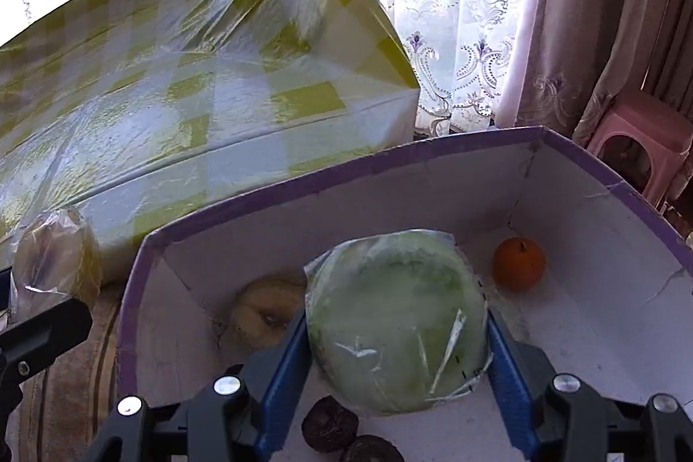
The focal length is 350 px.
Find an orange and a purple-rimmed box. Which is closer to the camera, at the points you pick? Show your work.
Orange: at (519, 264), depth ≈ 27.2 cm
Purple-rimmed box: at (630, 196), depth ≈ 21.4 cm
Depths: 21.4 < 27.2
Answer: purple-rimmed box
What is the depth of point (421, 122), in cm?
115.4
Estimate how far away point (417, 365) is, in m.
0.096
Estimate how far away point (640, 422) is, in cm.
6.1
